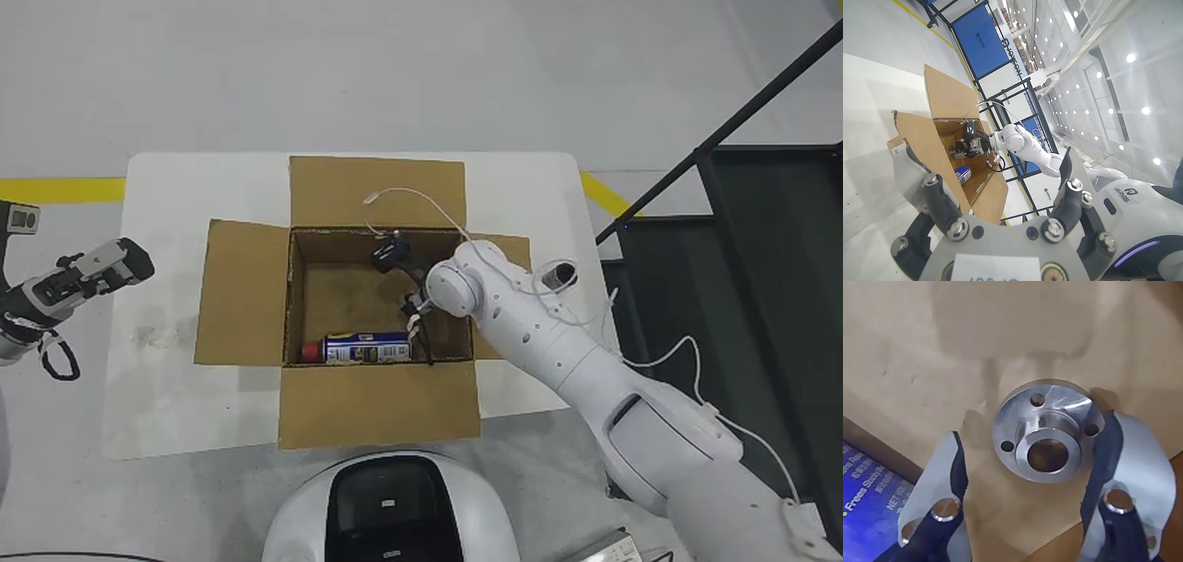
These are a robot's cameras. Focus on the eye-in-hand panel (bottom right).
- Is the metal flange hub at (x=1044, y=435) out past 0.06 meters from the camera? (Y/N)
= Y
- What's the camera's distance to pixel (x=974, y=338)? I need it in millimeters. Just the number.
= 133
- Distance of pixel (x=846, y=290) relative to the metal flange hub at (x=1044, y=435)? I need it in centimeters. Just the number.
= 10.8
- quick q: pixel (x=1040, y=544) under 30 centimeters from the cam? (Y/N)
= Y
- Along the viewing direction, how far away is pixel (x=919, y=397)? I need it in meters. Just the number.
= 0.150
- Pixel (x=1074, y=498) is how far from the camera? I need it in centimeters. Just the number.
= 16.9
